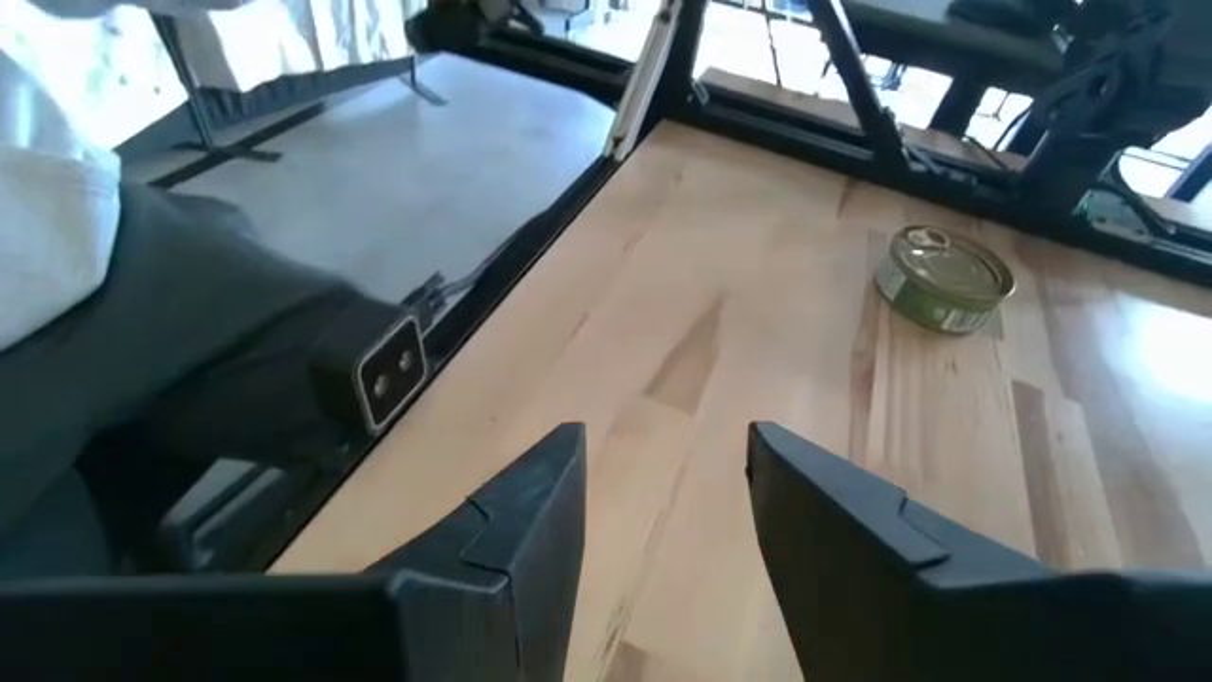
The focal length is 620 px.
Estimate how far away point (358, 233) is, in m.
1.745
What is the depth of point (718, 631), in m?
0.250
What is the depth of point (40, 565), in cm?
40.8
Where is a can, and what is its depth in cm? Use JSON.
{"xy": [944, 281], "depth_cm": 40.9}
